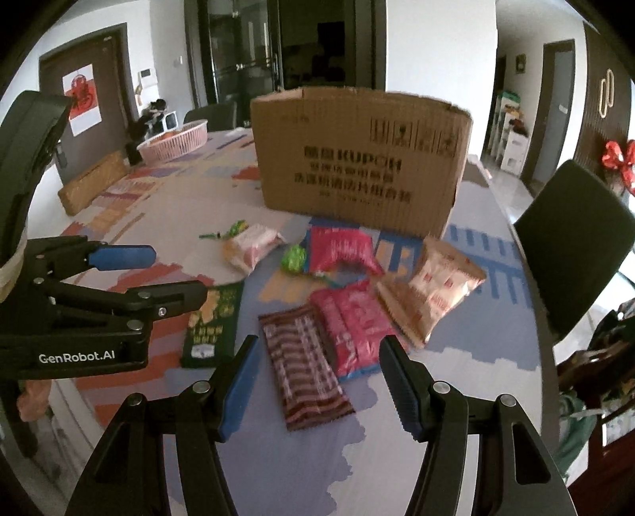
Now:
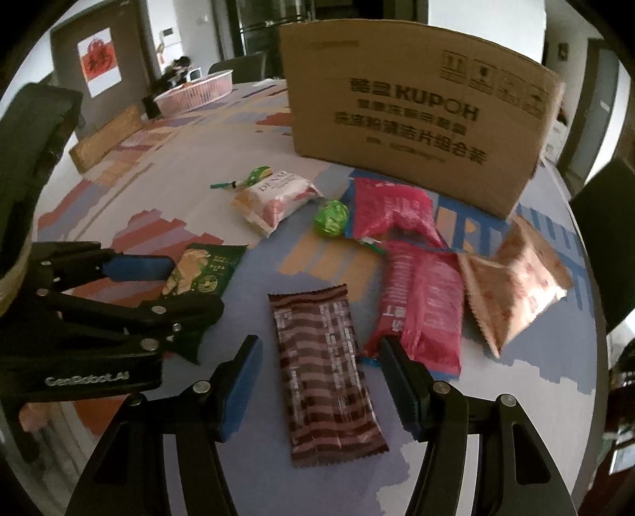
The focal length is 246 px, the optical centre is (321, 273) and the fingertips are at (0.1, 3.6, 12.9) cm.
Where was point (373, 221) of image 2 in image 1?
[323, 259]
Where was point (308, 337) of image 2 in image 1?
[288, 341]
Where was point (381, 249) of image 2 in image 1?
[329, 280]
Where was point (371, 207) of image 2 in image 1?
[321, 249]
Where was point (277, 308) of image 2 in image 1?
[264, 324]
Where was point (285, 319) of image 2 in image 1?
[271, 331]
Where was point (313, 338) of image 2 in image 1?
[292, 341]
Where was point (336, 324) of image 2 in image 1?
[307, 331]
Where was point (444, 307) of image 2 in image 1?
[373, 315]
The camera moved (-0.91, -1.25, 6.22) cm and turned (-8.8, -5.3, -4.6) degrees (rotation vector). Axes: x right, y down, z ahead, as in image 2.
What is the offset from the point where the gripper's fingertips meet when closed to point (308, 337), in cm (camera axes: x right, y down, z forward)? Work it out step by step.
In image 1: (288, 341)
Lens distortion: small
With the camera's turn undone = (288, 341) rotated by (8.8, 5.3, 4.6) degrees = (308, 299)
Parallax in y = 299 - 337 = -38 px
Pixels from centre = 299 - 273 = 26 px
Depth = (focal length * move down - pixels from centre * move ahead) / parallax = (246 * (-1.25) - 26 * 6.22) / (-38) = (-307.5 - 161.72) / (-38) = -469.22 / (-38) = 12.3 cm
Right of the camera = (x - centre x) * depth / focal length = (308 - 321) * 12.3 / 246 = -0.7 cm
Down from the camera = (y - centre y) * depth / focal length = (337 - 273) * 12.3 / 246 = 3.2 cm
From the fingertips = (right, down, depth) - fingertips = (-0.7, 3.2, 12.3) - (0.1, 3.6, 12.9) = (-0.8, -0.4, -0.6) cm
Is that point where the fingertips would close? yes
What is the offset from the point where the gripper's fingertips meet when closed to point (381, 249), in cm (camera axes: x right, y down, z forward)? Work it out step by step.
In image 1: (329, 280)
Lens distortion: small
With the camera's turn undone = (329, 280) rotated by (8.8, 5.3, 4.6) degrees = (353, 244)
Parallax in x = 353 - 381 = -28 px
Pixels from centre = 353 - 321 = 32 px
Depth = (focal length * move right - pixels from centre * move ahead) / parallax = (246 * (-0.91) - 32 * 6.22) / (-28) = (-223.86 - 199.04) / (-28) = -422.9 / (-28) = 15.1 cm
Right of the camera = (x - centre x) * depth / focal length = (381 - 321) * 15.1 / 246 = 3.7 cm
Down from the camera = (y - centre y) * depth / focal length = (249 - 273) * 15.1 / 246 = -1.5 cm
From the fingertips = (right, down, depth) - fingertips = (3.7, -1.5, 15.1) - (0.1, 3.6, 12.9) = (3.6, -5.1, 2.2) cm
Is that point where the fingertips would close? no
